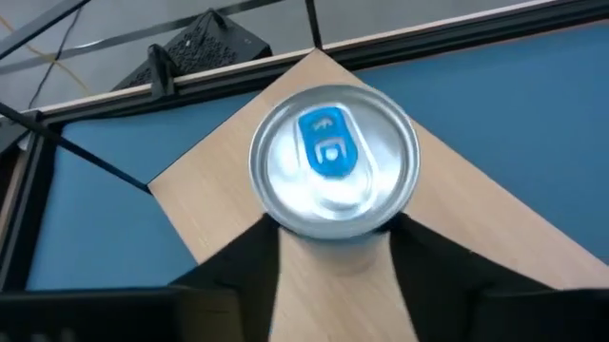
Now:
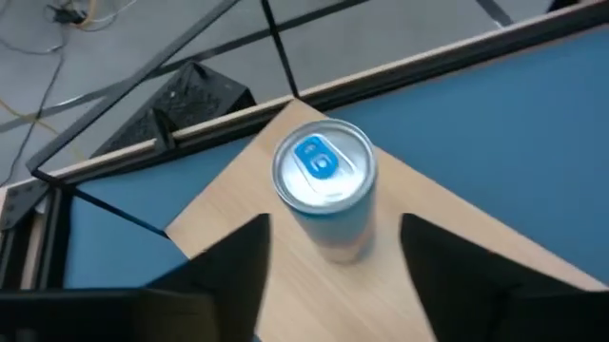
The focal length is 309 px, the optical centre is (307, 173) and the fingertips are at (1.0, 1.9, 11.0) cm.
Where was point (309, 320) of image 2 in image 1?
[302, 314]
